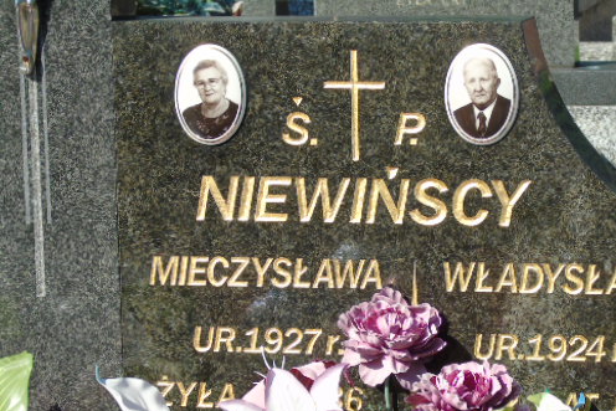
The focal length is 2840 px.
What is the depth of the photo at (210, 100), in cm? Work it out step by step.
Edges: (210, 43), (210, 145)
Physical span ≈ 11.9 cm
Apparent span = 145 - 43 = 102 px
Depth = focal length * physical span / apparent span = 2840 * 11.9 / 102 = 331.3 cm
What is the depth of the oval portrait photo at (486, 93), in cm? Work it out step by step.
Edges: (481, 43), (481, 145)
Physical span ≈ 11.9 cm
Apparent span = 145 - 43 = 102 px
Depth = focal length * physical span / apparent span = 2840 * 11.9 / 102 = 331.3 cm
